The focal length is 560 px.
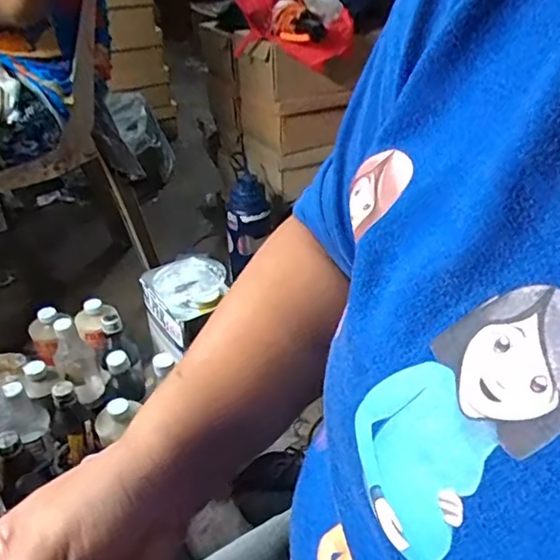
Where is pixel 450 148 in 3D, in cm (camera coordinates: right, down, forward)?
(6.0, -4.6, 20.0)

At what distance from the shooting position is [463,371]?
0.165 m

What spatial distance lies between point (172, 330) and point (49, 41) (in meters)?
0.471

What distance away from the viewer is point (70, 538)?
0.768ft

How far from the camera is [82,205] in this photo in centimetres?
161.3

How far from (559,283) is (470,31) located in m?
0.094

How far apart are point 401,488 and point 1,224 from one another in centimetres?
150.0

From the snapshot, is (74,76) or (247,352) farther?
(74,76)

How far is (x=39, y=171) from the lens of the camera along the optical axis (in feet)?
3.108

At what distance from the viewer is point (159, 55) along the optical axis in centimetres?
189.7

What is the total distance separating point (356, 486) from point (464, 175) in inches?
4.38

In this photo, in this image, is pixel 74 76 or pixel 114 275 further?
pixel 114 275

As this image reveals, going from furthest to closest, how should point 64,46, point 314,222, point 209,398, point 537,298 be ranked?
point 64,46
point 314,222
point 209,398
point 537,298

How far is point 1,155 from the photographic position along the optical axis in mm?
873

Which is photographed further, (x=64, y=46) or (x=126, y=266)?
(x=126, y=266)

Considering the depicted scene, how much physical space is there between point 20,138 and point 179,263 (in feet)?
0.997

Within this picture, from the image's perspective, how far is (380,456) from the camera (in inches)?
6.91

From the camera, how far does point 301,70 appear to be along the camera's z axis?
3.452 feet

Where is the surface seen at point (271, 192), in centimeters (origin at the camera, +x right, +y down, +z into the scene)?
(-1.7, -17.8, 116.3)

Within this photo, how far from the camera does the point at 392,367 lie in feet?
0.582

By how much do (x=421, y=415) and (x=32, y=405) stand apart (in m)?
0.780

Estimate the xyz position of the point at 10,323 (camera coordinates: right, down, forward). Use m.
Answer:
(-0.566, 0.093, 1.193)

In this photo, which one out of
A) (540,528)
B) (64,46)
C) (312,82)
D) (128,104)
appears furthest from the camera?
(128,104)
